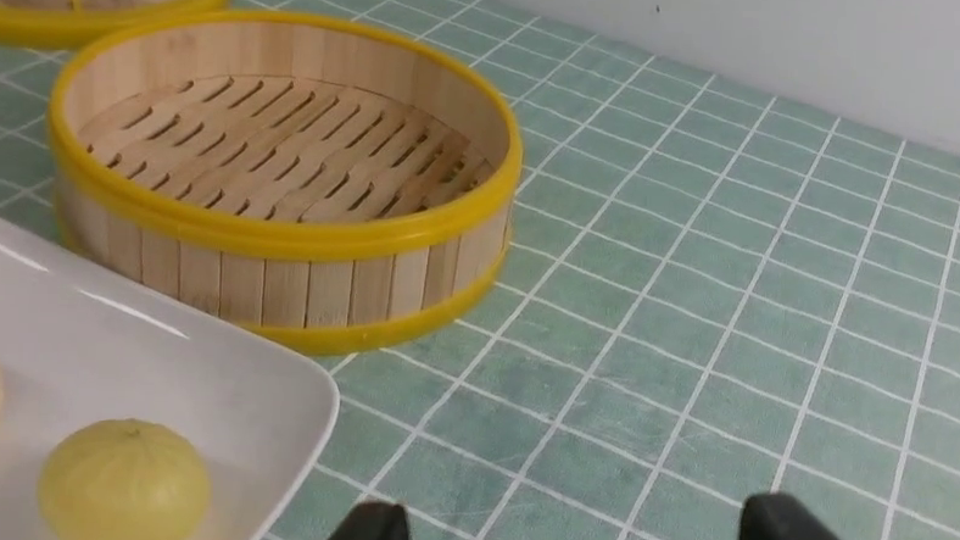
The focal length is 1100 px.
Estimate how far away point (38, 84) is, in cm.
64.8
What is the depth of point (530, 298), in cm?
56.2
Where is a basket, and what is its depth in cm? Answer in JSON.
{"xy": [286, 150], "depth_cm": 58.6}
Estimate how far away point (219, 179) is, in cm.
55.0
